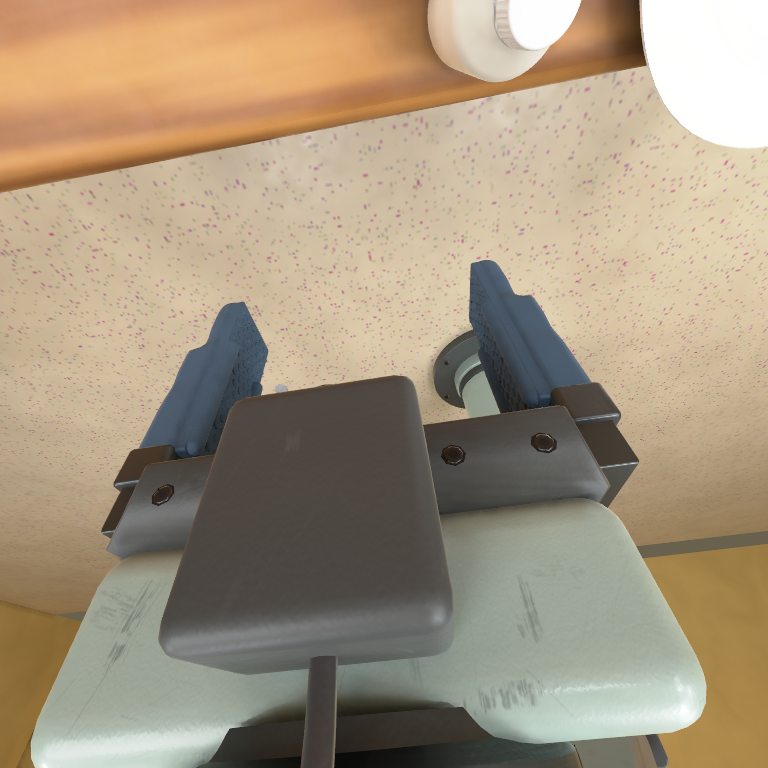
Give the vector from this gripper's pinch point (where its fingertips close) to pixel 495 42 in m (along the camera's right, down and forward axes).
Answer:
(0.056, -0.108, -0.011)

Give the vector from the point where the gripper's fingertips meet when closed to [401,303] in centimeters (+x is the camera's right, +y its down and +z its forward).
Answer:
(7.6, -27.1, 116.4)

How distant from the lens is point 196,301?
4.123ft

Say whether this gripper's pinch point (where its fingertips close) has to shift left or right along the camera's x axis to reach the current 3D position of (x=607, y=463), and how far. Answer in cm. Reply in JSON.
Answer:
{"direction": "right", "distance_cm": 5.8}

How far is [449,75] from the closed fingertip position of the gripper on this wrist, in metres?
0.178

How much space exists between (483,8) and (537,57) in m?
0.034

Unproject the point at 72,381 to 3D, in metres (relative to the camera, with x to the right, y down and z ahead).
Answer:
(-1.327, -0.011, 1.487)

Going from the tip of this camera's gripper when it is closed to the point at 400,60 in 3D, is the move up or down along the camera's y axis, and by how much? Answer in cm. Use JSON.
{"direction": "up", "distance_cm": 16.2}

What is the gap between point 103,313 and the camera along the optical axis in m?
1.267

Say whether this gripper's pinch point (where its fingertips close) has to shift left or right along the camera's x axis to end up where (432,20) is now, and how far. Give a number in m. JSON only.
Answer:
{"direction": "right", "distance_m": 0.036}

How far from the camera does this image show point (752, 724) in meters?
2.893

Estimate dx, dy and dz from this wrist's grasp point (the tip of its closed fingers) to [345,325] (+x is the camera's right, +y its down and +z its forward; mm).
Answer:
(-141, -197, 1219)

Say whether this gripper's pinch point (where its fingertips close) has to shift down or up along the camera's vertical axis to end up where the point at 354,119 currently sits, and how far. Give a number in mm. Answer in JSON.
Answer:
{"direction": "up", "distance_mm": 146}

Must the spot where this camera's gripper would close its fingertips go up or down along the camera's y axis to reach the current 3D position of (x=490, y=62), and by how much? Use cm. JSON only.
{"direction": "up", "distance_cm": 10.8}

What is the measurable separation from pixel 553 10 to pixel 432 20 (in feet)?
0.306

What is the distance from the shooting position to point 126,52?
0.200m

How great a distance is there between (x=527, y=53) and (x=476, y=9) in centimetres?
2.7

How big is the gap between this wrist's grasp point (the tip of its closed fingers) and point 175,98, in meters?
0.196

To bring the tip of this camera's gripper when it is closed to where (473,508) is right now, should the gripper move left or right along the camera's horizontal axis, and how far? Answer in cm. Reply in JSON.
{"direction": "right", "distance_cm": 2.6}

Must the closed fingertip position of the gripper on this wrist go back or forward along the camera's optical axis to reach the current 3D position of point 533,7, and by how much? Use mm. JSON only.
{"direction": "back", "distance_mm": 33}
